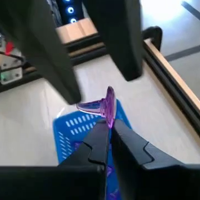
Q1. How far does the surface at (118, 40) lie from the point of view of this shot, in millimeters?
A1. ~97 mm

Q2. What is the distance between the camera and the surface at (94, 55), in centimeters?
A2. ~44.4 cm

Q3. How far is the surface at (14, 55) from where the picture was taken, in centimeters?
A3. ~46.9 cm

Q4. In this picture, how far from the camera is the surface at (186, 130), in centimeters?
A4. ~31.1 cm

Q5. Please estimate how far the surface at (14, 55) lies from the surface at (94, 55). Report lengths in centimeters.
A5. ~21.4 cm

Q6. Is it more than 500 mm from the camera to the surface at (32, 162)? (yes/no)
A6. no

